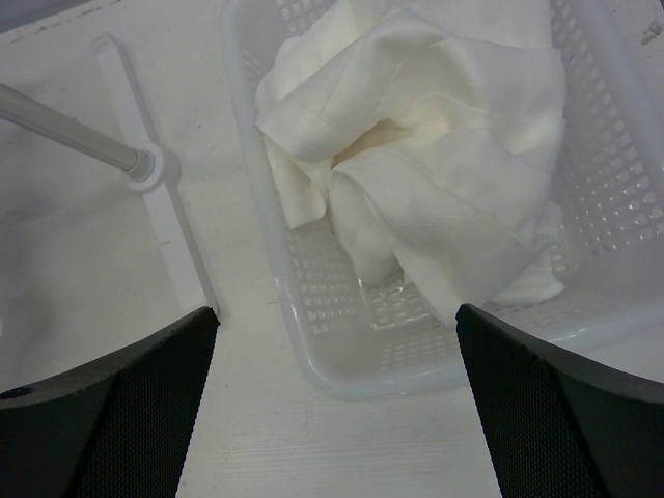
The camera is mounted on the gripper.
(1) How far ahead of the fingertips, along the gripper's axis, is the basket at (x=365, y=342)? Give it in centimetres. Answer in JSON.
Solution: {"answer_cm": 7.9}
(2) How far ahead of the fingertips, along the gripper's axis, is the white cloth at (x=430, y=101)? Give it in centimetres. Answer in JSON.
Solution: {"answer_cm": 18.5}
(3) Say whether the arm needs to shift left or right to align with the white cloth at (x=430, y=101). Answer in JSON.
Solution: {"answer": "right"}
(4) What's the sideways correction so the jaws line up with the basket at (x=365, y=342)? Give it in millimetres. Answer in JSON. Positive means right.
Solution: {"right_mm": 22}
